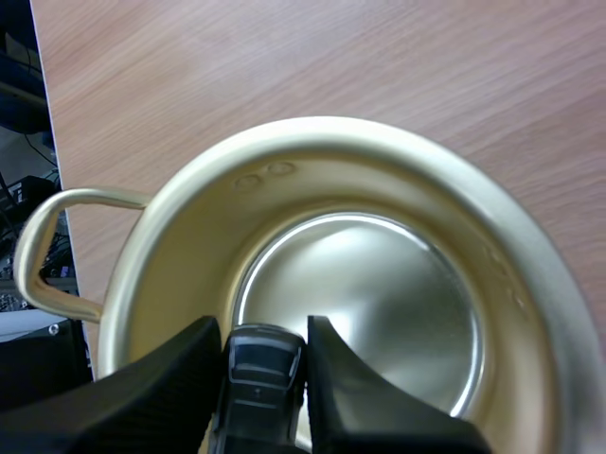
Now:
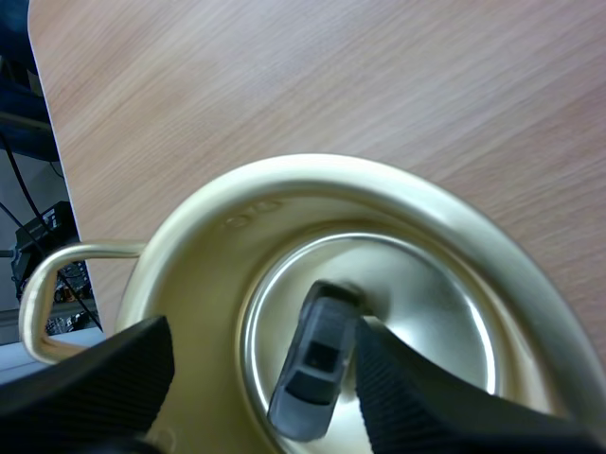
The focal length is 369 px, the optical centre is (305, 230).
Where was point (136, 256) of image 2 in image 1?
[142, 208]
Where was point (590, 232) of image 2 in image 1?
[574, 225]
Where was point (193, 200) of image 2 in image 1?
[209, 155]
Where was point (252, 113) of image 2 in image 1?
[262, 89]
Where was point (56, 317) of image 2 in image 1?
[11, 296]
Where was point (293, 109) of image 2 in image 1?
[303, 89]
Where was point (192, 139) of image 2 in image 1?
[197, 110]
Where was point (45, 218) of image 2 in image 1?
[11, 191]
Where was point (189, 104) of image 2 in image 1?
[198, 75]
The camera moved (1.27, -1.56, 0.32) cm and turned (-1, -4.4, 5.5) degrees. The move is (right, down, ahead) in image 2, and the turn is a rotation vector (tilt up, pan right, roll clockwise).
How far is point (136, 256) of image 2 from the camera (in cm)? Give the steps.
Match in image 1: (142, 208)
Lens distortion: small
Corrected for the turn = (142, 208) rotated by (1, 4.4, -5.5) degrees = (173, 216)
Parallax in y = 216 - 256 = -40 px
Pixels from centre = 216 - 230 = -14 px
Depth = (focal length · move down - pixels from centre · move ahead) / parallax = (369 · (-1.56) - (-14) · 0.32) / (-40) = (-575.64 - (-4.48)) / (-40) = -571.16 / (-40) = 14.3 cm
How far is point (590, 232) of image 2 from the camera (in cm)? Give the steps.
Match in image 1: (574, 225)
Lens distortion: small
Corrected for the turn = (574, 225) rotated by (1, 4.4, -5.5) degrees = (618, 189)
Parallax in y = 189 - 232 = -43 px
Pixels from centre = 189 - 230 = -41 px
Depth = (focal length · move down - pixels from centre · move ahead) / parallax = (369 · (-1.56) - (-41) · 0.32) / (-43) = (-575.64 - (-13.12)) / (-43) = -562.52 / (-43) = 13.1 cm
